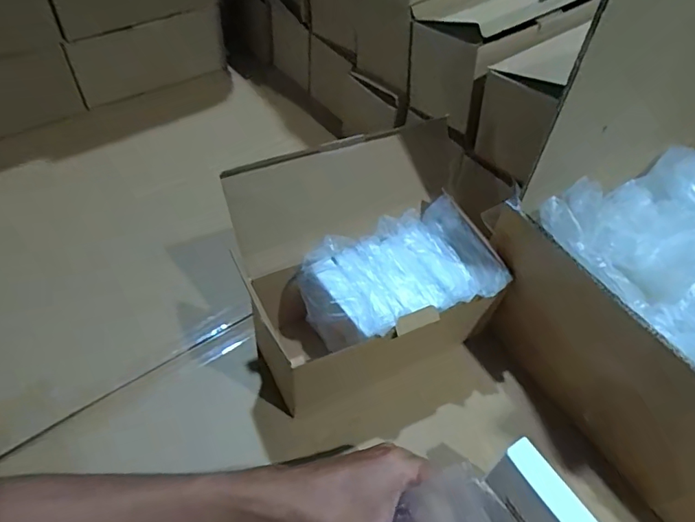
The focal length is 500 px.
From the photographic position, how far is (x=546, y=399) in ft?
1.569

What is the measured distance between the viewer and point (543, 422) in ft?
1.568

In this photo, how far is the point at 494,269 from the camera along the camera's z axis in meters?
0.436

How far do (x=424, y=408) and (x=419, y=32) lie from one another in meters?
0.378

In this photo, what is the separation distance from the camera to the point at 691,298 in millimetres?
383

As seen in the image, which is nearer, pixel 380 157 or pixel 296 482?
pixel 296 482

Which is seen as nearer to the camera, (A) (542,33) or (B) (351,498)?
(B) (351,498)

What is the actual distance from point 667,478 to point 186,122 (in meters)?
0.662

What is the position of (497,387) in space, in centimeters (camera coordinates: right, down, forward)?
(14.3, 12.0, 47.8)

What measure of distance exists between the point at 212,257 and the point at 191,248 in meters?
0.027

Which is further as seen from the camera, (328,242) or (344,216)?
(344,216)

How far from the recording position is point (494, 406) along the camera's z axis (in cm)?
46.6

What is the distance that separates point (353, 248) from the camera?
0.437 meters

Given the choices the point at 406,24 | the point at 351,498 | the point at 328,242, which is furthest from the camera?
the point at 406,24

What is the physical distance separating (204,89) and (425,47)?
348 mm

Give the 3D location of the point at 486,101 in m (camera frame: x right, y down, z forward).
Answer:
(0.137, -0.157, 0.494)

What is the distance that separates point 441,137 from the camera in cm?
46.6

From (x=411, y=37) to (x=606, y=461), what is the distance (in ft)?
1.496

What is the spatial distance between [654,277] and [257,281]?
0.358 meters

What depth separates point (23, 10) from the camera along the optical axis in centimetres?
53.8

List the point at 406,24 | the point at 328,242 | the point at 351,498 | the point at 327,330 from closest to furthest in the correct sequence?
the point at 351,498, the point at 328,242, the point at 327,330, the point at 406,24

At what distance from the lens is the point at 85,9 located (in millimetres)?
664

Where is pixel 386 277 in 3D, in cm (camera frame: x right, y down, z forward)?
(3.3, 1.4, 42.9)
